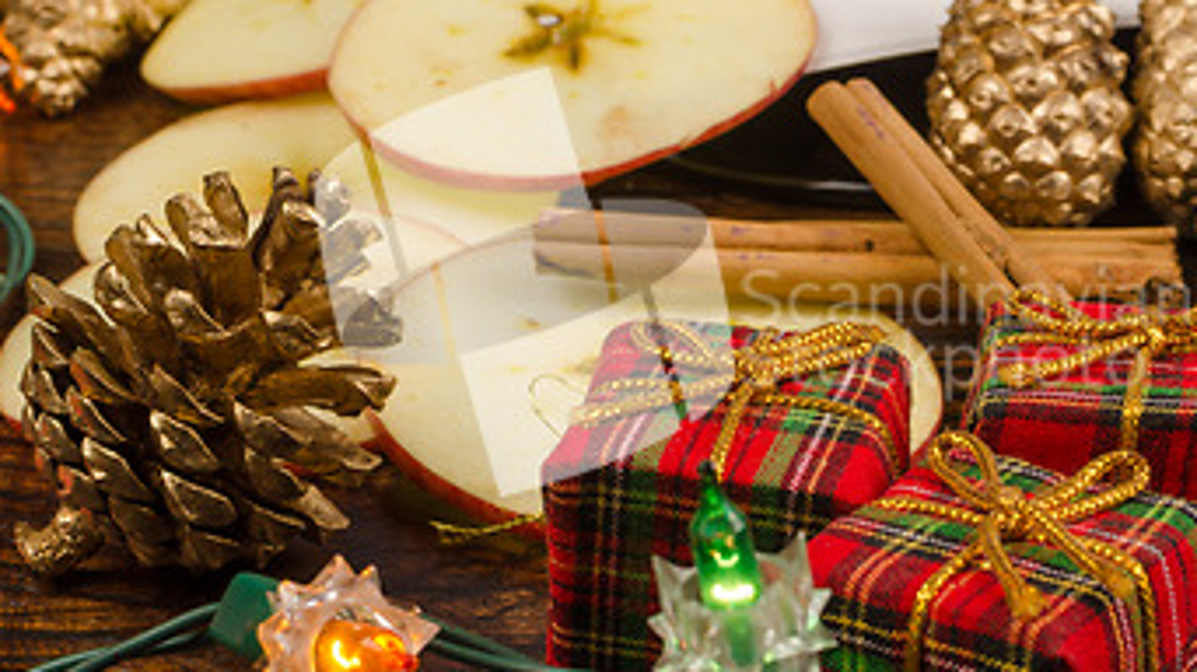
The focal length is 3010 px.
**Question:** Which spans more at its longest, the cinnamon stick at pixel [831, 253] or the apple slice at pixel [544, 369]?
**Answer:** the cinnamon stick

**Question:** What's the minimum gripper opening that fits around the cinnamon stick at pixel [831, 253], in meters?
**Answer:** 0.010 metres

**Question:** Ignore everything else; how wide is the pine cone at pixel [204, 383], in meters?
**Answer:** 0.043 metres

